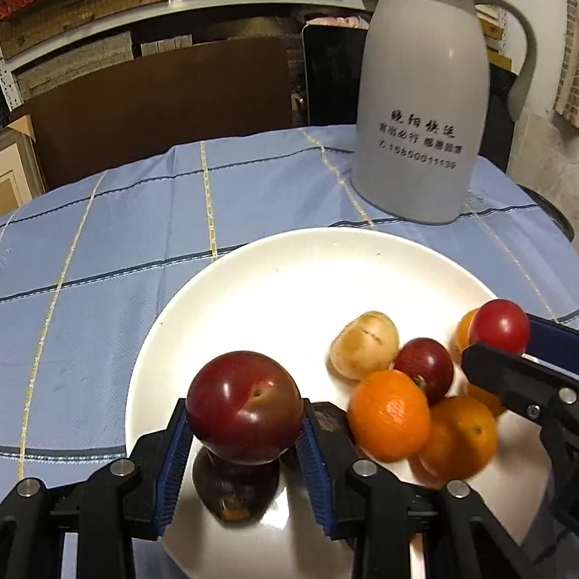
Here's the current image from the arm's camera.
Prompt: Tell me how wide the dark red plum is.
Response: Around 0.04 m.

Prompt: The pale yellow fruit at (x=364, y=345) and the blue checked tablecloth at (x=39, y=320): which is further from the camera?
Response: The blue checked tablecloth.

Prompt: How much distance separates the camera from the tall white thermos jug?
Response: Around 0.19 m.

Prompt: What's the camera's distance to the white plate?
Response: Around 0.23 m.

